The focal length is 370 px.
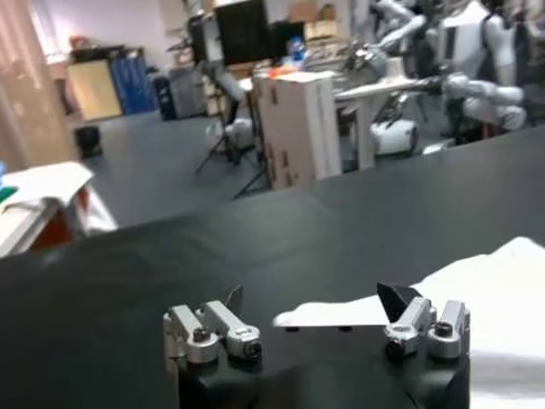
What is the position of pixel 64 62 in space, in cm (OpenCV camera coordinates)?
(-348.2, -238.0, 634.4)

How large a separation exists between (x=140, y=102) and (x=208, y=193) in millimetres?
4627

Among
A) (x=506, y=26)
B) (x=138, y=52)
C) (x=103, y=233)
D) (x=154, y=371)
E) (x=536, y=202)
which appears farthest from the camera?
(x=138, y=52)

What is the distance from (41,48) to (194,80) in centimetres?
399.5

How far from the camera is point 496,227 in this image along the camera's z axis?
16.94 inches

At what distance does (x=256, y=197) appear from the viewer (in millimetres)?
620

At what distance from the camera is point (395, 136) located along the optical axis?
2931 mm

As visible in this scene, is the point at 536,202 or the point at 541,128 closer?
the point at 536,202

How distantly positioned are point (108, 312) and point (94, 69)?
7123 millimetres

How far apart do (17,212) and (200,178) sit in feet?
8.448

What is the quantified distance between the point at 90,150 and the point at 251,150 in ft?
8.085

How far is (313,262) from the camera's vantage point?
427 mm

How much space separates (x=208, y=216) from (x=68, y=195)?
0.494 meters

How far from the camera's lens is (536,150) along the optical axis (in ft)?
2.043

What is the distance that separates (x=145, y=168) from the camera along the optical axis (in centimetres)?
388.4

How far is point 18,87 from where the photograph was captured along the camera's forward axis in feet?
6.285

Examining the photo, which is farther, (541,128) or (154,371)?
(541,128)

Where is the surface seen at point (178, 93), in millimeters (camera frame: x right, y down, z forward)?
(-1552, -1828, 6152)

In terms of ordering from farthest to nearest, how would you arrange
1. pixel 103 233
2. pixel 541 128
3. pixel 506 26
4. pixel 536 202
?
pixel 506 26 > pixel 541 128 > pixel 103 233 > pixel 536 202

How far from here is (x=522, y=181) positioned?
524mm

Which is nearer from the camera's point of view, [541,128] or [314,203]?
[314,203]

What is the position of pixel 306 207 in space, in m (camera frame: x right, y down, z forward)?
(0.054, 0.004, 0.558)

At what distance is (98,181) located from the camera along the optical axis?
12.147 ft
